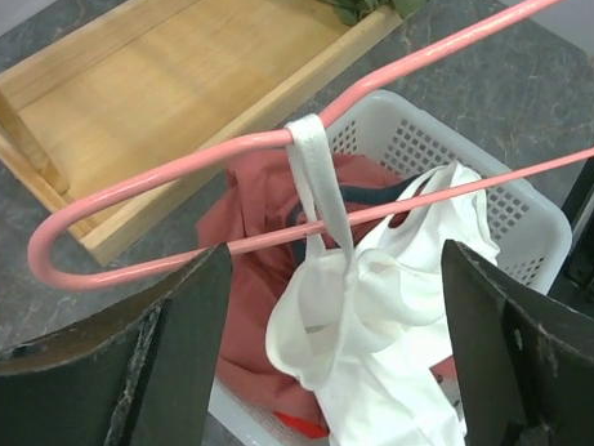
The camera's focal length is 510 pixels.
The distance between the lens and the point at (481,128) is 65.1 centimeters.
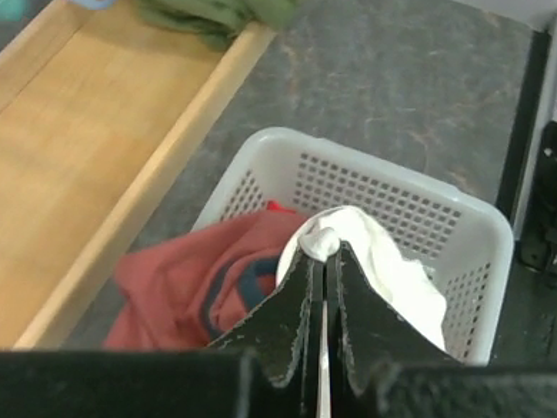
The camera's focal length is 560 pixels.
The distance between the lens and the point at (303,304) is 10.0 centimeters.
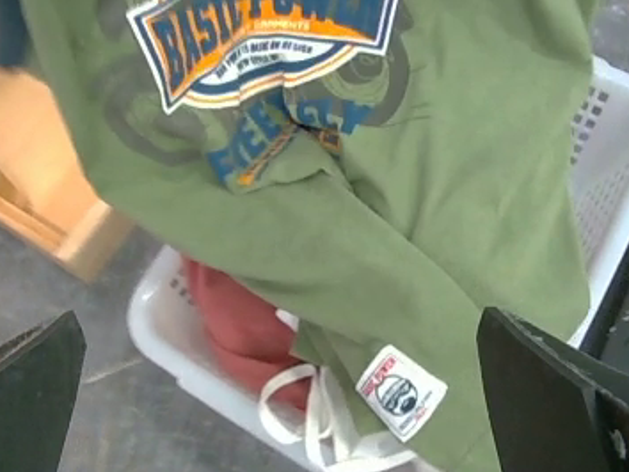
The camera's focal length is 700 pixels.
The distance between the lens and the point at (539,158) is 41.3 centimeters.
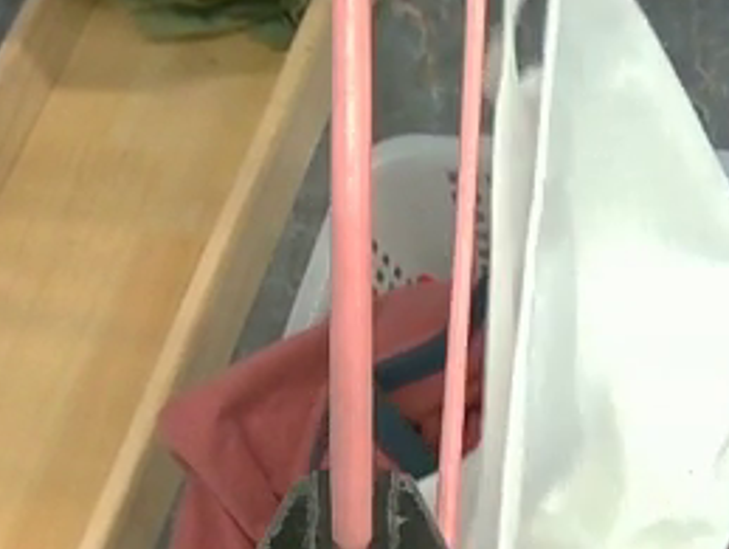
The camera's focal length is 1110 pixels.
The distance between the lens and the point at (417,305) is 52.6 centimeters.
